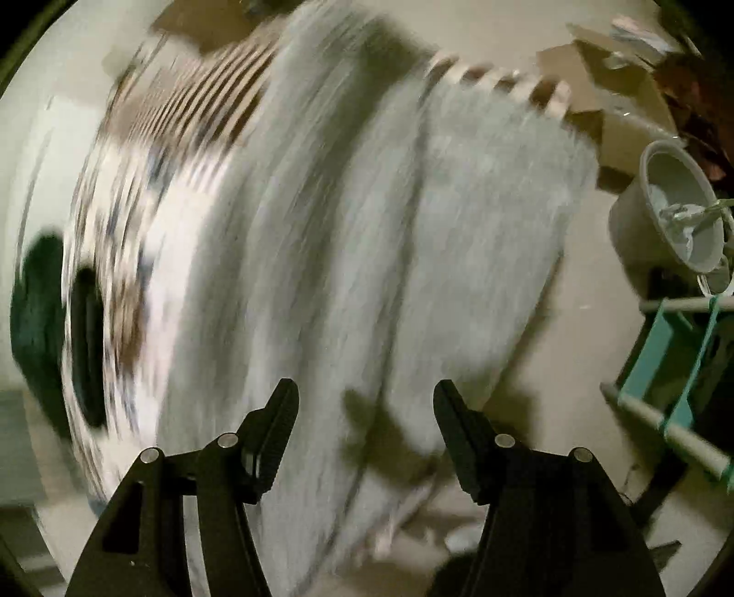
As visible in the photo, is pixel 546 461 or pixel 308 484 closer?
pixel 546 461

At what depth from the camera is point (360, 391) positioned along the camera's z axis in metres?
0.16

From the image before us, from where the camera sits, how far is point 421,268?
5.93 inches

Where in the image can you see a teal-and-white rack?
(664,376)

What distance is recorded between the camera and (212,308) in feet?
0.60

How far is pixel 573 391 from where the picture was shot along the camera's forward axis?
0.422 feet

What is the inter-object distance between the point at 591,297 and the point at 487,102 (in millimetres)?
134

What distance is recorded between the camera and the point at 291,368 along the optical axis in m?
0.17

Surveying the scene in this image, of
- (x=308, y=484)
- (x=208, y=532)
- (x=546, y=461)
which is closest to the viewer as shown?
(x=208, y=532)

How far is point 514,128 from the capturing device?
0.13 meters

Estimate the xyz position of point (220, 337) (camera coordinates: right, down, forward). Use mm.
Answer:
(-99, 17, 184)

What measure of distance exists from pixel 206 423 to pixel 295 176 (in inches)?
7.71

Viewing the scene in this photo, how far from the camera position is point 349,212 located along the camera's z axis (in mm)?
155

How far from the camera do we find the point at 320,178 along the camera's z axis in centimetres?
15.6

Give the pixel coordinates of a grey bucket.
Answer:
(675, 215)

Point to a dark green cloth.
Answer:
[36, 312]

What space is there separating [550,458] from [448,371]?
0.09 metres

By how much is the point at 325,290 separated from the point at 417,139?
10.5cm

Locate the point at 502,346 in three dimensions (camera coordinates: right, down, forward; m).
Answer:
(0.077, 0.018, 0.141)

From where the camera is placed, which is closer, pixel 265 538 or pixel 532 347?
pixel 532 347
